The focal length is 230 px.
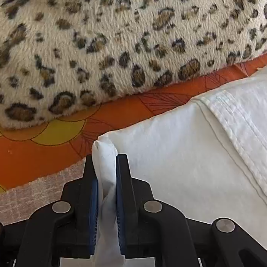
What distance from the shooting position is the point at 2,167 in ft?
0.602

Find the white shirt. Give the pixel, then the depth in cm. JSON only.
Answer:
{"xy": [243, 164], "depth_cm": 12.4}

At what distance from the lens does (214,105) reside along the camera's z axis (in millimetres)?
145

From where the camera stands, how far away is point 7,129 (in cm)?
20.4

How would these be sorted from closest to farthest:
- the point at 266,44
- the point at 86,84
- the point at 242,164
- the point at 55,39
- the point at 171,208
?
the point at 171,208, the point at 242,164, the point at 55,39, the point at 86,84, the point at 266,44

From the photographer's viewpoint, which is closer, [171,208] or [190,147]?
[171,208]

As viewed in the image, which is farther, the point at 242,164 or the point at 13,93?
the point at 13,93

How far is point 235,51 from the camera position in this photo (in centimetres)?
23.4

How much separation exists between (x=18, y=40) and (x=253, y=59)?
0.888 ft

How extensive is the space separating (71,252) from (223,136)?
0.106 m

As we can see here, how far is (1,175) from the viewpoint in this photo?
17.9cm

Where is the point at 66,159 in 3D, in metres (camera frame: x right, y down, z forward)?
(-0.056, 0.023, 0.192)

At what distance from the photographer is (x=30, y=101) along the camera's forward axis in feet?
0.595

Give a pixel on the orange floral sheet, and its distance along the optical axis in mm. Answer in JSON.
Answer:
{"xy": [19, 152], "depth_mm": 192}

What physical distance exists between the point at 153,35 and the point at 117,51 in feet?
0.121

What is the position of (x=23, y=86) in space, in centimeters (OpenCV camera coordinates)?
(-9.0, -3.7, 17.3)

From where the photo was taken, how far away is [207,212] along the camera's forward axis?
0.371 feet

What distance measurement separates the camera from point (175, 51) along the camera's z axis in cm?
20.8

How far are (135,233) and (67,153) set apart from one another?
0.133m
